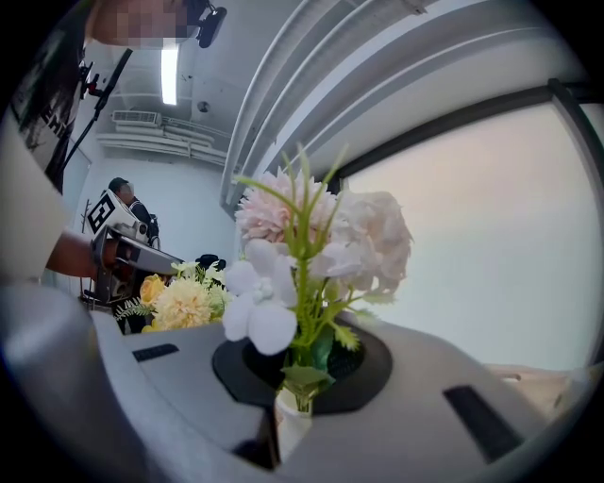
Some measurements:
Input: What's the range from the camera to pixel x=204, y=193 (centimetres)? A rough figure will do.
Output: about 226 cm
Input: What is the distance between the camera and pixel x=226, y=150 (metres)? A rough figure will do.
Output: about 2.15 m
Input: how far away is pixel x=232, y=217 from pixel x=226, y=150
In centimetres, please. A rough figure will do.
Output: about 125 cm
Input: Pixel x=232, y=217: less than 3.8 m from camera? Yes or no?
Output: yes
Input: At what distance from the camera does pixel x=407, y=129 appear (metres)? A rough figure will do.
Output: about 0.61 m
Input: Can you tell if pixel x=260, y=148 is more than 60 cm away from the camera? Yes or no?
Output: yes
